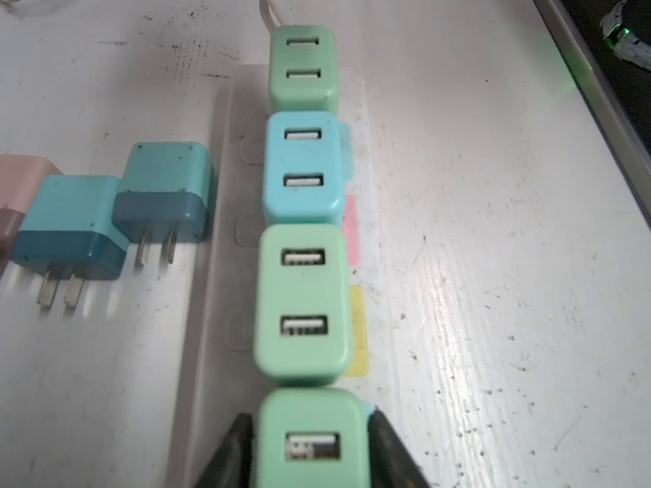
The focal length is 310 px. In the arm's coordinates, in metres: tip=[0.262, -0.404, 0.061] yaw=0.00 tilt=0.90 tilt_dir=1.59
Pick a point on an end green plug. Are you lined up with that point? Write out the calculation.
End green plug: at (311, 483)
Where the gripper would land if lowered straight down: (306, 426)
Gap right in the image ≈ 0.002 m
Gap up in the image ≈ -0.009 m
Image right, in the arm's axes = (cos(yaw), sin(yaw)) = (cos(0.00), sin(0.00)) = (1.000, 0.000)
Image up, in the arm's axes = (-sin(yaw), cos(yaw)) = (0.000, 1.000)
Move = gap right × image right + gap up × image up = 0.002 × (1.000, 0.000) + (-0.009) × (0.000, 1.000) = (0.002, -0.009) m
Goal = tip + move = (0.262, -0.404) + (0.002, -0.009) = (0.264, -0.413) m
Distance to move = √(0.002² + (-0.009)²) = 0.009 m
Lined up (within 0.02 m)? 0.009 < 0.02, so yes
